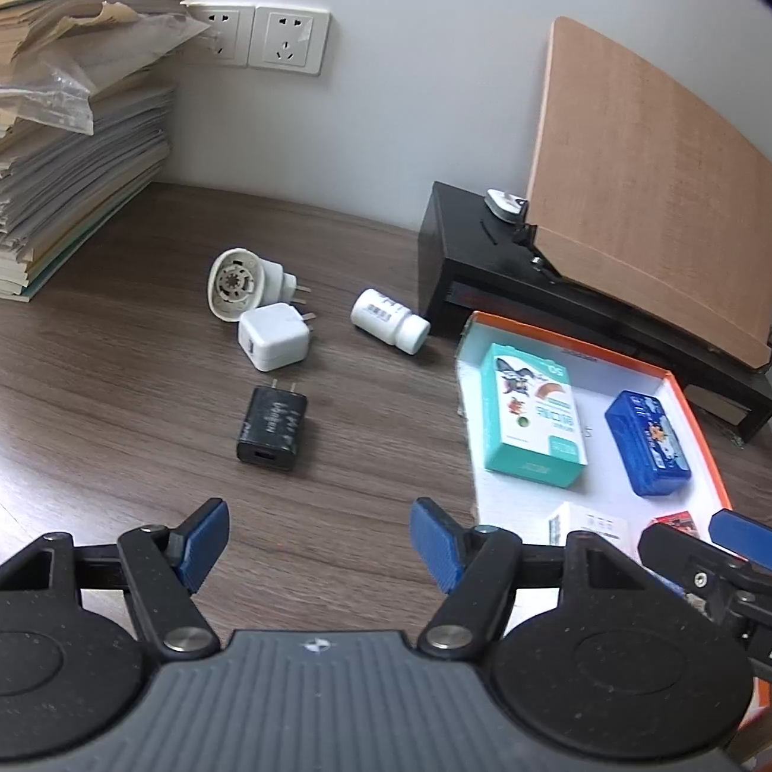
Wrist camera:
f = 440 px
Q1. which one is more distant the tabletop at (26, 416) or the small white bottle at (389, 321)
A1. The farther one is the small white bottle.

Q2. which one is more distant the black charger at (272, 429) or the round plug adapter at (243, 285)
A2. The farther one is the round plug adapter.

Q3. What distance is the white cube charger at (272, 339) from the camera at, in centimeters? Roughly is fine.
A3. Roughly 30 centimeters from the viewpoint.

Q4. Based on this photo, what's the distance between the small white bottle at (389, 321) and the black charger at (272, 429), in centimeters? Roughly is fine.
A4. ~14 centimeters

